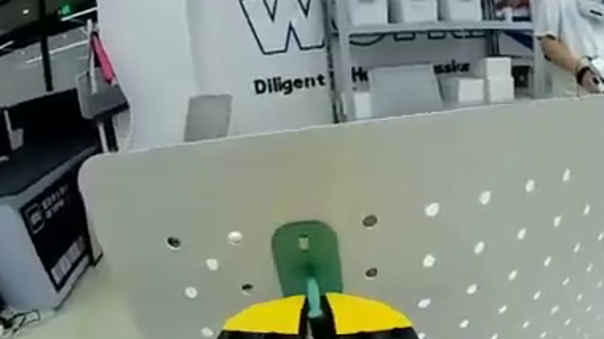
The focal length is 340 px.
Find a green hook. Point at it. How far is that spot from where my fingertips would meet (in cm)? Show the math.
Where the fingertips would meet: at (301, 267), depth ≈ 12.4 cm
Green hook: at (307, 255), depth ≈ 12.3 cm
Ahead = object depth - fingertip depth = 12.3 - 12.4 = -0.1 cm
Right of the fingertips ≈ 0.2 cm
Down from the fingertips ≈ -0.6 cm
Distance = sqrt(ahead^2 + right^2 + down^2) = sqrt((-0.1)^2 + 0.2^2 + (-0.6)^2) = 0.6 cm
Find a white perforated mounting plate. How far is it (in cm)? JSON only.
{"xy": [508, 210], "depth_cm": 12.9}
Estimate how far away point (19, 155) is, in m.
1.976
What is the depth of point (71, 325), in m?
1.315
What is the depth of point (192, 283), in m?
0.126
